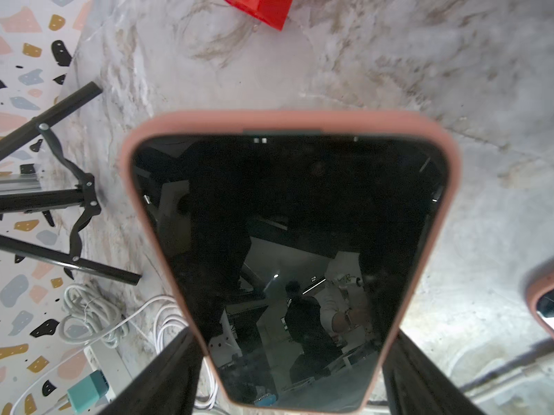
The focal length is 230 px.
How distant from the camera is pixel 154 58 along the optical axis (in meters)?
0.275

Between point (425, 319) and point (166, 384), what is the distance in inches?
6.39

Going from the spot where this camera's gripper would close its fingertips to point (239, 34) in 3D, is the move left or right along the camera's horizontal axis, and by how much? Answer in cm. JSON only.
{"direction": "left", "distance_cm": 4.0}

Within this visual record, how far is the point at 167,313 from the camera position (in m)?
0.351

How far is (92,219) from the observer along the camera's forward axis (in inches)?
17.43

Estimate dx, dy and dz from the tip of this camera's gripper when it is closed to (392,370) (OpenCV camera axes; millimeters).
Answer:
(36, 7, -10)

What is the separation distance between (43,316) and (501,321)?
799mm

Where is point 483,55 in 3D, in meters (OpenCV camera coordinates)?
(0.112, -0.077, 0.118)

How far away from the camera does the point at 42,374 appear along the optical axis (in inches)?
20.70

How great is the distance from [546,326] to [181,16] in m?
0.363

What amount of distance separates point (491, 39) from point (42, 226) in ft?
2.825

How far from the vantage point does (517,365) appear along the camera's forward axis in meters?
0.132

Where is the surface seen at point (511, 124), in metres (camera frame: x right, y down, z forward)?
(0.127, -0.042, 0.117)

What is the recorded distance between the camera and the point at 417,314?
0.159m

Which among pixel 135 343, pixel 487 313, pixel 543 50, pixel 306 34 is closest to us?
pixel 543 50

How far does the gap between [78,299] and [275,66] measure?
543 millimetres

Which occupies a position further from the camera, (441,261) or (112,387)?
(112,387)

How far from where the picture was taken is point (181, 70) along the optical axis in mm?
253

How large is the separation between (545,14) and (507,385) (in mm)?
194

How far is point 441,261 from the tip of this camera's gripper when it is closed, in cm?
11.4

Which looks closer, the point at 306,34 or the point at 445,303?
the point at 445,303

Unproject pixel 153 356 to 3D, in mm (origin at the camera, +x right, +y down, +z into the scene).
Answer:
(-201, 228, 399)

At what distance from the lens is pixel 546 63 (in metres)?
0.105

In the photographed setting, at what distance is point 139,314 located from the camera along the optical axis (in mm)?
404

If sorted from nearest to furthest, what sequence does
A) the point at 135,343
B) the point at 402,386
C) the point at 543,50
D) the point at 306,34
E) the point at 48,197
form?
the point at 402,386
the point at 543,50
the point at 306,34
the point at 48,197
the point at 135,343

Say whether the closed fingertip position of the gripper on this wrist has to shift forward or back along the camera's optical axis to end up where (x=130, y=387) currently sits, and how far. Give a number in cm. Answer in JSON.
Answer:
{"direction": "back", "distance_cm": 2.8}
